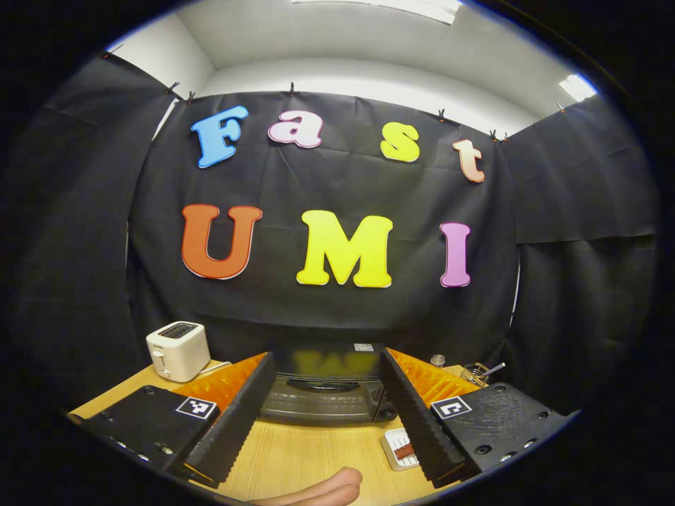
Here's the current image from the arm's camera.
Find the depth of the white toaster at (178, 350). 418 millimetres
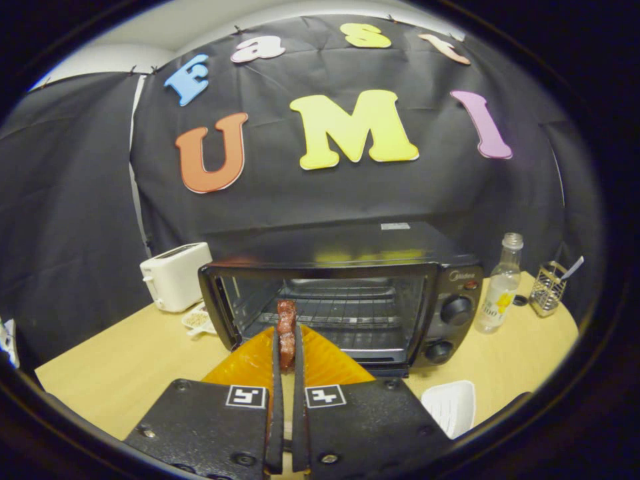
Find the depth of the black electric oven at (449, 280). 192 millimetres
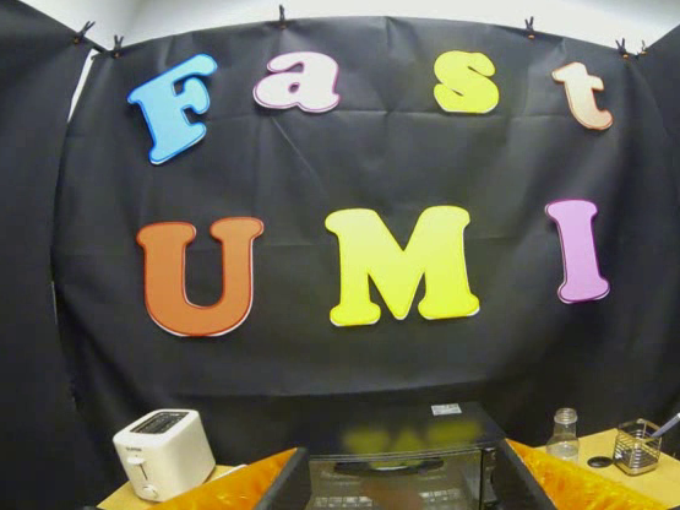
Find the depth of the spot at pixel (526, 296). 799 millimetres
